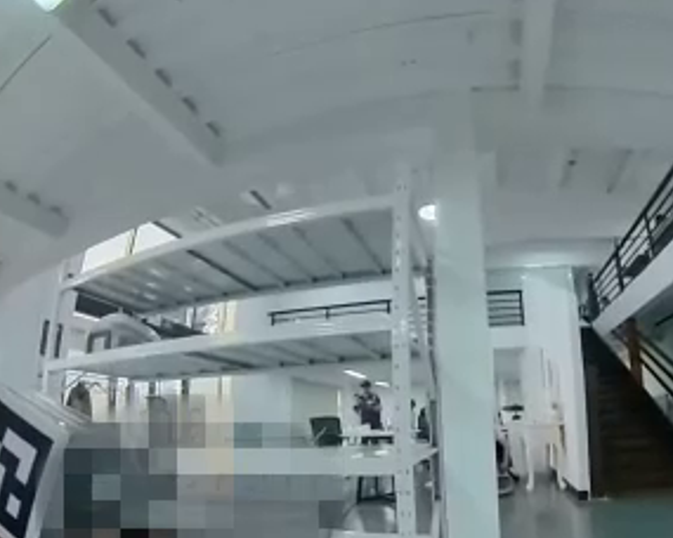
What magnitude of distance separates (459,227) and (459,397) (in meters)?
0.79

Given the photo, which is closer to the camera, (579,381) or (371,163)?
(371,163)

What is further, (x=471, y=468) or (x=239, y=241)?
(x=239, y=241)

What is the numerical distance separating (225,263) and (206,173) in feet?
3.76

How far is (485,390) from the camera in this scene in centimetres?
128.0

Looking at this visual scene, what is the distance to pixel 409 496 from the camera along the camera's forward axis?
0.86 meters

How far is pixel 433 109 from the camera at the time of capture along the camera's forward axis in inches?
80.18

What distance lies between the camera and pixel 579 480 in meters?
2.31

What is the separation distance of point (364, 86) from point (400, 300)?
1515mm

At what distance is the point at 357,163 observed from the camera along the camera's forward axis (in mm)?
2243

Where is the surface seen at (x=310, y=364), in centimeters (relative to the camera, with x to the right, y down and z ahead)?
(-14.7, 47.9, 185.7)

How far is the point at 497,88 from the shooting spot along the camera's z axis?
6.302ft

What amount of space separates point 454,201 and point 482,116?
0.66 metres

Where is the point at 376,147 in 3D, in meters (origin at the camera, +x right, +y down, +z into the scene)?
(0.204, -0.708, 2.152)

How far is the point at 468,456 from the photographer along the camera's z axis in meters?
1.20

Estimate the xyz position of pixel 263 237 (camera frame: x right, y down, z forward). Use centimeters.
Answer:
(-29.1, -12.9, 153.9)

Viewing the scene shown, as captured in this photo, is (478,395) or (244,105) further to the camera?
(244,105)

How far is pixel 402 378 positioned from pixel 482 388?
0.51 metres

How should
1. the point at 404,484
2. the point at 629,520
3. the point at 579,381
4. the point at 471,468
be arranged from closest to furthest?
the point at 404,484 < the point at 471,468 < the point at 629,520 < the point at 579,381

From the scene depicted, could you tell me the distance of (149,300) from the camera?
7.584 ft

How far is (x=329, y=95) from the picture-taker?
2188 millimetres

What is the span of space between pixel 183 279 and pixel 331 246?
0.88m

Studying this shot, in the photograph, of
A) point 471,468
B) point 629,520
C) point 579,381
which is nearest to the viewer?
point 471,468
